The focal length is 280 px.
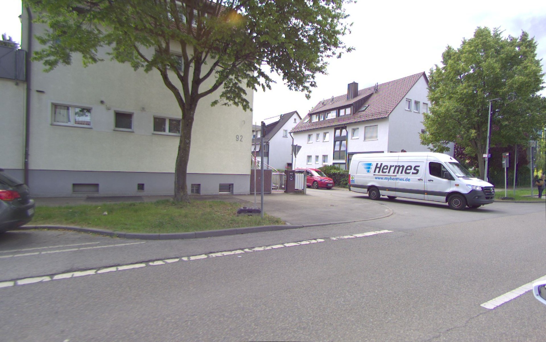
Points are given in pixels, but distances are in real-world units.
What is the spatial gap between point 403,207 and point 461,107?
450 inches

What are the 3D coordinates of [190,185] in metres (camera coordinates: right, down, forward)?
(-4.10, 0.56, 13.55)

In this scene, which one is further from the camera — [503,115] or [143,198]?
[503,115]

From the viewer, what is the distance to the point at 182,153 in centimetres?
958

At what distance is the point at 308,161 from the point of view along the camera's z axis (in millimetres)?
37745

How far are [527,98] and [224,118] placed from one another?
20.2 m

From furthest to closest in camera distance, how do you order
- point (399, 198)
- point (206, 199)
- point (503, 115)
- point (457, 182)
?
point (503, 115) > point (399, 198) > point (457, 182) > point (206, 199)

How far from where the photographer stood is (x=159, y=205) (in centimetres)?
887

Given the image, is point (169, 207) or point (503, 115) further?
point (503, 115)

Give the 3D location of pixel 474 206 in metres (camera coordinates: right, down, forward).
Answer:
(9.32, 1.49, 13.09)

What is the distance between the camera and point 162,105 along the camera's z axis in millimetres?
12500

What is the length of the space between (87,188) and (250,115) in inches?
315

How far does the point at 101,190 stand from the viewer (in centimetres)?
1148

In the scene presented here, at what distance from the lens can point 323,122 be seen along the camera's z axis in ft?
113

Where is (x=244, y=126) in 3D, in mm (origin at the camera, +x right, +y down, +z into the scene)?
(-1611, -2303, 14618)

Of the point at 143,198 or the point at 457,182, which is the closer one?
the point at 143,198

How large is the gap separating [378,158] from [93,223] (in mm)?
13770

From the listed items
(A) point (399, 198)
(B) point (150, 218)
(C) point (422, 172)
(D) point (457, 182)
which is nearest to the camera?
(B) point (150, 218)

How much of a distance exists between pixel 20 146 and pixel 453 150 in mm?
39709

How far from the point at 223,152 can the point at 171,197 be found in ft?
11.8

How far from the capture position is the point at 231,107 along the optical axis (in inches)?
563

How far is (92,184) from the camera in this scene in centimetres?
1158

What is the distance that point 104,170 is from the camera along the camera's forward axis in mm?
11504
